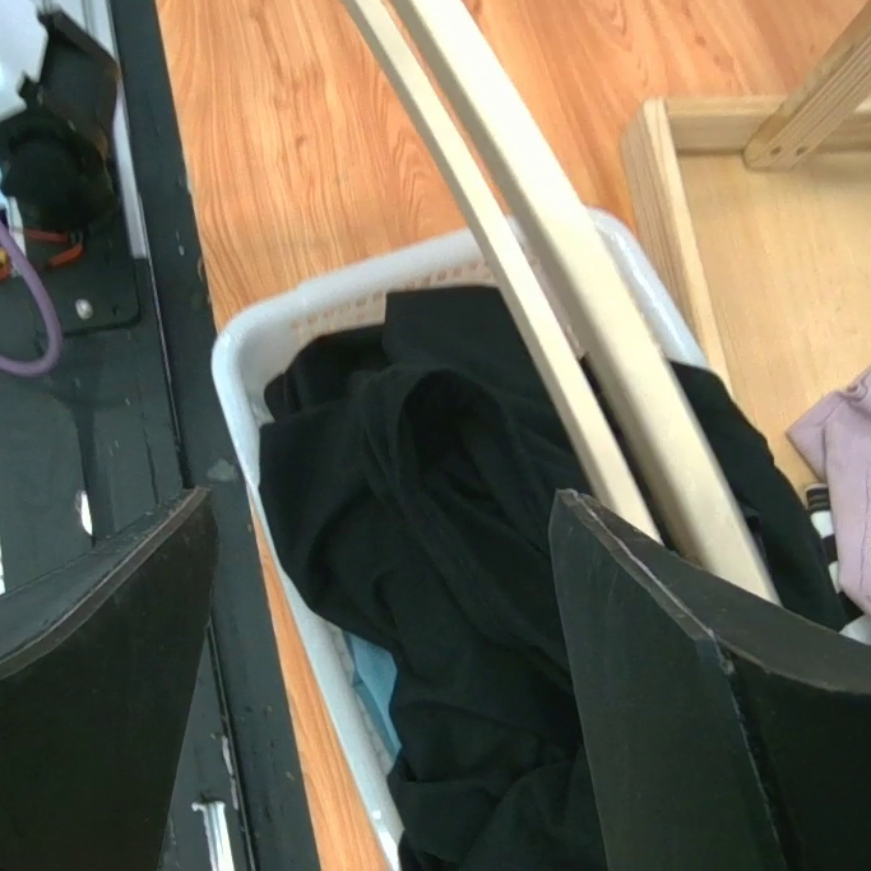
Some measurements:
How far left or right should I steer the arm to line up with the white basket at column 337, row 301? No need to be exact. left 28 mm
Horizontal alignment with the black fabric at column 416, row 452 requires moving which way, left or right? right
Distance from the jaw tips to the white basket at column 337, row 301 along the approach axis? No need to be exact. ~265 mm
By how much should the gripper move forward to bring its tips level with the black fabric at column 416, row 452? No need to be exact. ~141 mm
